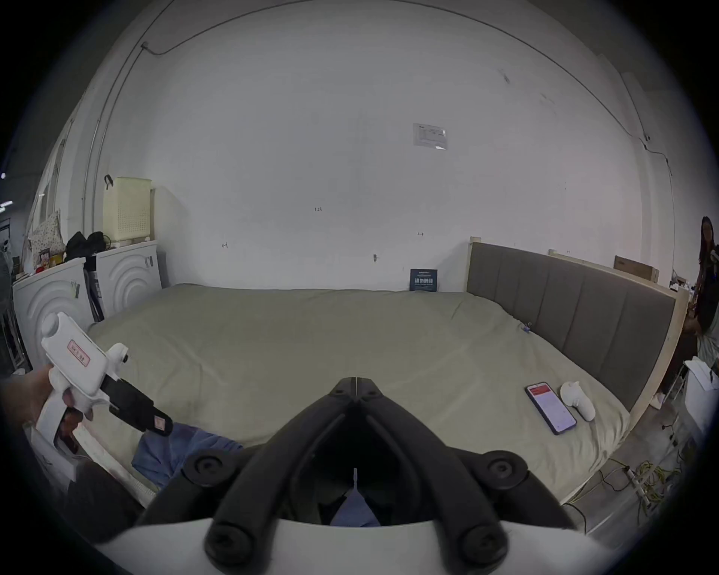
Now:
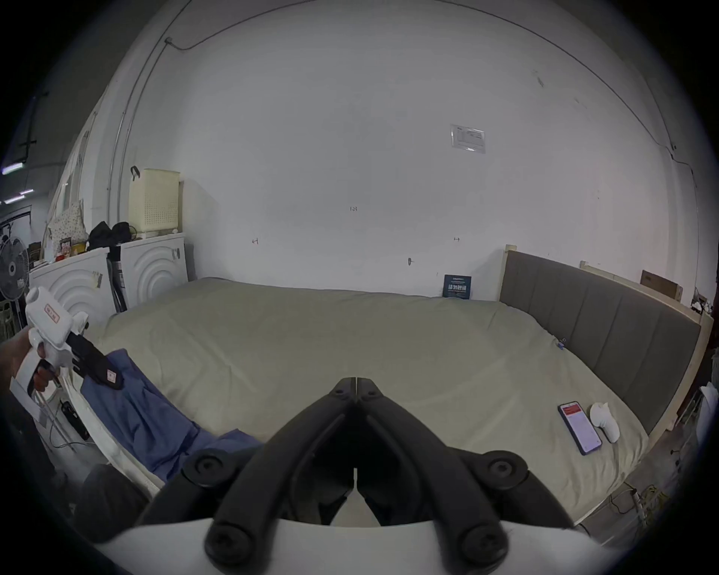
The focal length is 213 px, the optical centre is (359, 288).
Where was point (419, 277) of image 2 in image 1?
[385, 272]
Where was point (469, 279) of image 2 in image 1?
[435, 272]
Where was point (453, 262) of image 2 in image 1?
[418, 256]
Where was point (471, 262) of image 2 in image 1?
[436, 256]
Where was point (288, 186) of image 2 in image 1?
[255, 190]
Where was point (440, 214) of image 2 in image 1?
[404, 210]
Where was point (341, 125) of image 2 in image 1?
[306, 128]
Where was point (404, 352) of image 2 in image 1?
[367, 343]
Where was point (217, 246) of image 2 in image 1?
[189, 253]
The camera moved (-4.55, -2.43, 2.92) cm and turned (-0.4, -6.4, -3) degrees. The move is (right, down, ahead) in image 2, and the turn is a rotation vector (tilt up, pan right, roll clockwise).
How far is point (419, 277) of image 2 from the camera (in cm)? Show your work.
Same point in image 1: (385, 272)
Lens distortion: small
With the camera's turn undone = (385, 272) rotated by (0.4, 6.4, 3) degrees = (410, 272)
Shift in x = 410 - 419 = -9 px, too small to triangulate
Depth ≈ 121.4 cm
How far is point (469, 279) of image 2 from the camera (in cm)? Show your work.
Same point in image 1: (435, 272)
Lens distortion: too large to triangulate
Depth ≈ 118.2 cm
